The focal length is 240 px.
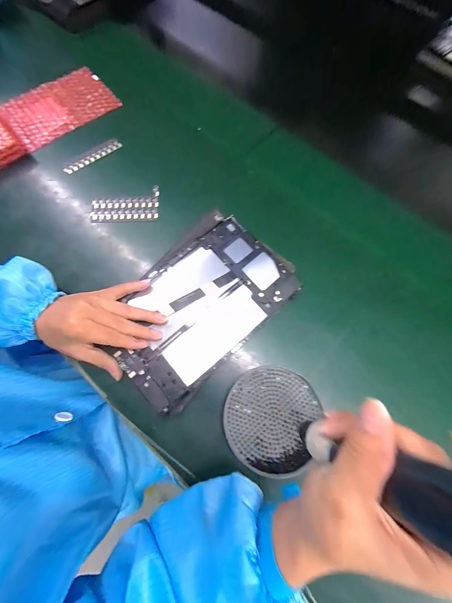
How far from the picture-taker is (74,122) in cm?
39.1

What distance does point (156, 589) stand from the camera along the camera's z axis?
208 millimetres

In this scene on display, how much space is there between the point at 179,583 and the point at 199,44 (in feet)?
3.229

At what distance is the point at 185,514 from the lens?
0.229 meters

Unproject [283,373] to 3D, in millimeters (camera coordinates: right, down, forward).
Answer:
(71, 89, 292)

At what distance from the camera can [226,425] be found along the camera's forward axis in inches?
10.90

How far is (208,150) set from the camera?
1.614 ft

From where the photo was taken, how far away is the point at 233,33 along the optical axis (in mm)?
602

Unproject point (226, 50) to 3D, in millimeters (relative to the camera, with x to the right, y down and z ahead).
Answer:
(0, -676, 639)

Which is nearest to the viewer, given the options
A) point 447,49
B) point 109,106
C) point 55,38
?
point 109,106

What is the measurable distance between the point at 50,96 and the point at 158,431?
0.568 metres

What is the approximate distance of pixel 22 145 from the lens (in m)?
0.376

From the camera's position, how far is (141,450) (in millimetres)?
408

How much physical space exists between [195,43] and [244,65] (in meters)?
0.154

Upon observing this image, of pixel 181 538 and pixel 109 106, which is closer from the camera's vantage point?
pixel 181 538

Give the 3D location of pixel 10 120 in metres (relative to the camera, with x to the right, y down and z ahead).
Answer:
(-0.356, -0.300, 0.393)

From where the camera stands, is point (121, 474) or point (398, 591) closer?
point (398, 591)

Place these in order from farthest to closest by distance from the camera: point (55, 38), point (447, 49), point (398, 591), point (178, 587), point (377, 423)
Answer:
point (55, 38)
point (447, 49)
point (398, 591)
point (178, 587)
point (377, 423)

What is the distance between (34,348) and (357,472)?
505 millimetres

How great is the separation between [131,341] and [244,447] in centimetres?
17.8

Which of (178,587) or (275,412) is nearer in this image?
(178,587)

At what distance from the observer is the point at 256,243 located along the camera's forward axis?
0.330 meters

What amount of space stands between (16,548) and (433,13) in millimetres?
1351
